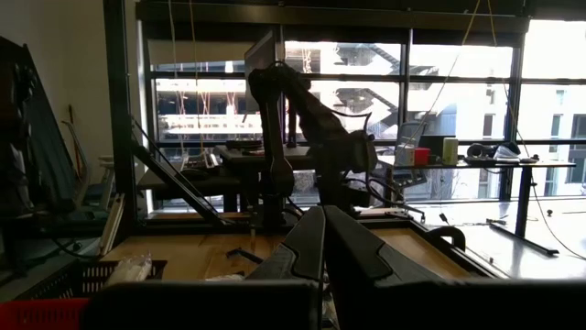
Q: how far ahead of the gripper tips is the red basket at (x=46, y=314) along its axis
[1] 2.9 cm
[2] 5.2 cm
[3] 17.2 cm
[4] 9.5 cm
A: 3
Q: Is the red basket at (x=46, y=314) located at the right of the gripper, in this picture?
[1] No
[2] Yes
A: 1
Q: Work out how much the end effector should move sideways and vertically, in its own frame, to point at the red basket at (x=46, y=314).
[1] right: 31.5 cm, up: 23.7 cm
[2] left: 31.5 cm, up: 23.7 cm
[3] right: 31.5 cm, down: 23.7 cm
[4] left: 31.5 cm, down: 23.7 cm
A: 4
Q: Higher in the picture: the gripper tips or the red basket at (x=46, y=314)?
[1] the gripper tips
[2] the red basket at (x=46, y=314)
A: 1
